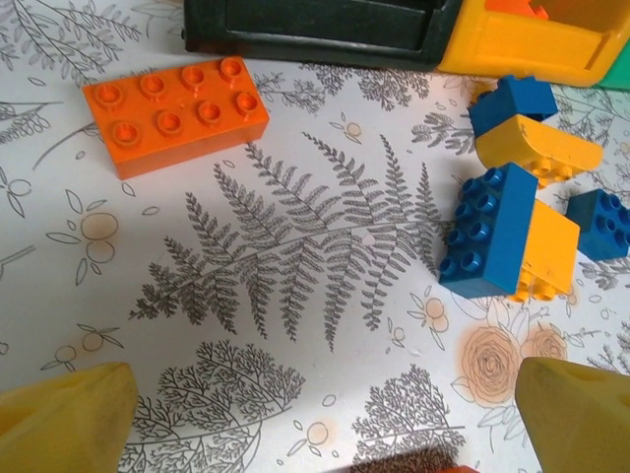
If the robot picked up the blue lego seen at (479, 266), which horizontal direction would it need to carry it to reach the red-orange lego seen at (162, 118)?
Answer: left
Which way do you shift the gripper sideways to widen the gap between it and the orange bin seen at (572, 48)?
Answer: left
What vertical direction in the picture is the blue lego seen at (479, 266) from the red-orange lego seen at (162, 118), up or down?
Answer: down
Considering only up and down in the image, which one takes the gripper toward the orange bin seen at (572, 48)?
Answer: up
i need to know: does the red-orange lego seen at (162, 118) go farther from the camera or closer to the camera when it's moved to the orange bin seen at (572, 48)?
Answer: farther
